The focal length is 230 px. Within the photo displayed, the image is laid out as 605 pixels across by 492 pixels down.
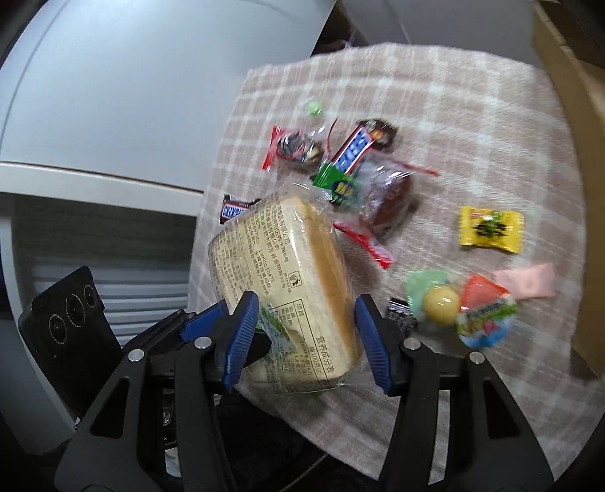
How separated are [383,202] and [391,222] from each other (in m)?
0.016

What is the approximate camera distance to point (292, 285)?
111 mm

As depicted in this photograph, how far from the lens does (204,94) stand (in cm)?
29.7

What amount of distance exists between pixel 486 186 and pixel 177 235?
55.2 centimetres

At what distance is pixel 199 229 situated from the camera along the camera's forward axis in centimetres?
35.1

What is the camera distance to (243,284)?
131 millimetres

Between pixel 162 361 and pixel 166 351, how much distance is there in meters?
0.098

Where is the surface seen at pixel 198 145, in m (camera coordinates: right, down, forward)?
(-0.172, -0.152, 0.329)

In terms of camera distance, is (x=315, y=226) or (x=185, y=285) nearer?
(x=315, y=226)

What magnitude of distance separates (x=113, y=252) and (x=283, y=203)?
0.483 meters

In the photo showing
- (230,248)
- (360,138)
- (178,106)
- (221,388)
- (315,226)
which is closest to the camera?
(221,388)

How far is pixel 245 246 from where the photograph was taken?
13.0 centimetres

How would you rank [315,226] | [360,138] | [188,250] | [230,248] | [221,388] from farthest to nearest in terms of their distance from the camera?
[188,250] → [360,138] → [230,248] → [315,226] → [221,388]

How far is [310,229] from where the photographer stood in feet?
0.361

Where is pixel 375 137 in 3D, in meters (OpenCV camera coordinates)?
(0.055, -0.078, 0.162)

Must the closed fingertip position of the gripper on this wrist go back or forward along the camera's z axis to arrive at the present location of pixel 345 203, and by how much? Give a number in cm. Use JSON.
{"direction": "forward", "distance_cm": 4.1}

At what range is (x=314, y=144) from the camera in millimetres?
191

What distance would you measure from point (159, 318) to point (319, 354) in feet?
1.908

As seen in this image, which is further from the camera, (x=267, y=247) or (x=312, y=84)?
(x=312, y=84)

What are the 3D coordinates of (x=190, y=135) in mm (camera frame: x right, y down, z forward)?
(-181, -164, 311)

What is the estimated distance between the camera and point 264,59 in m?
0.341

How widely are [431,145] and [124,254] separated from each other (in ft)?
1.843

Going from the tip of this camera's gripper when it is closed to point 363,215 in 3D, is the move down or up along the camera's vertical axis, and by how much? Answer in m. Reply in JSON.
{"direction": "up", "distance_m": 0.052}

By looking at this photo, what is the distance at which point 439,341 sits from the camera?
0.133 metres

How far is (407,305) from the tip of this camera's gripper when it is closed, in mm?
78

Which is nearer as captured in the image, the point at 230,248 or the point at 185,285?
the point at 230,248

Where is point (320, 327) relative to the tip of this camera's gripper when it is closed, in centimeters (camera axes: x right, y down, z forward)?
(0.6, 0.6, -2.4)
